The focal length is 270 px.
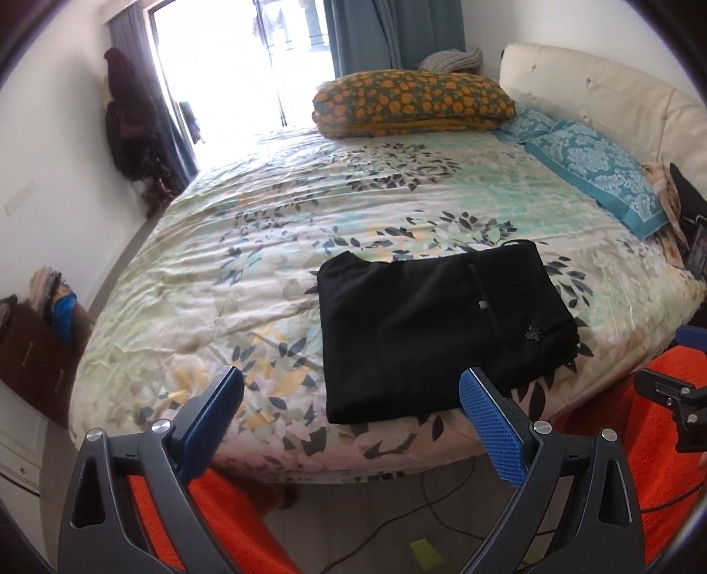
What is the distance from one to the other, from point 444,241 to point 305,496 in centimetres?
70.5

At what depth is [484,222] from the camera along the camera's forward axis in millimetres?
529

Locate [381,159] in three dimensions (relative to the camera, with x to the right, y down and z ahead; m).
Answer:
(0.109, -0.459, 0.860)

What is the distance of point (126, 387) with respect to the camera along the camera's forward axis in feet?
1.110

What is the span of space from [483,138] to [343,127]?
620mm

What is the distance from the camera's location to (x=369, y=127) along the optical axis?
3.444 ft

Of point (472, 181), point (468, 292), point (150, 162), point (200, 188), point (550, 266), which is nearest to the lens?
point (468, 292)

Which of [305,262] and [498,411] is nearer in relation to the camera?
[498,411]

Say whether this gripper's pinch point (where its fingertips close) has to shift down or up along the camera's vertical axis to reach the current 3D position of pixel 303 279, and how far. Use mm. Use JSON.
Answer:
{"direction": "up", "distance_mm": 57}

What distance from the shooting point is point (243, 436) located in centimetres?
27.6

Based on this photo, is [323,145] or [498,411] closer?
[498,411]

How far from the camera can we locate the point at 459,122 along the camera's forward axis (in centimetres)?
103.6

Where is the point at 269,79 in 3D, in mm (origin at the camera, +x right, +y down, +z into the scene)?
(-832, -2211, 2107)

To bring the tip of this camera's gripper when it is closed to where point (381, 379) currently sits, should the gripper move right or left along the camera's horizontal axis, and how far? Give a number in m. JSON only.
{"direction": "right", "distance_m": 0.032}

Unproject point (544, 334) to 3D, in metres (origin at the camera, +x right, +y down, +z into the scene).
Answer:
(0.225, 0.049, 0.255)

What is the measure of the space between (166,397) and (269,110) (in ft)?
10.003

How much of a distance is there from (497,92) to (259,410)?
4.832 ft

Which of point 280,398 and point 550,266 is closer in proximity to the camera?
point 280,398

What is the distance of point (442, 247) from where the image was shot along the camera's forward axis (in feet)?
1.581

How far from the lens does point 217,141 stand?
8.904ft

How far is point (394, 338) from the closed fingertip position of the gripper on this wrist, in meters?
0.185

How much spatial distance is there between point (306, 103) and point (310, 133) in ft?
5.097

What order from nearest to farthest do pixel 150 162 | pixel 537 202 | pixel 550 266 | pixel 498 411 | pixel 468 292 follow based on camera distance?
1. pixel 498 411
2. pixel 468 292
3. pixel 550 266
4. pixel 537 202
5. pixel 150 162

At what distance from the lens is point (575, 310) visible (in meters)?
0.328

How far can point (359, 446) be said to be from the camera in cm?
26.5

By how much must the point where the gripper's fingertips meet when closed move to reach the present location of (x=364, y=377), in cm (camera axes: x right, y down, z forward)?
(1.5, 5.3, 14.1)

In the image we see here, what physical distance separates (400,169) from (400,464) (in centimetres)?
78.9
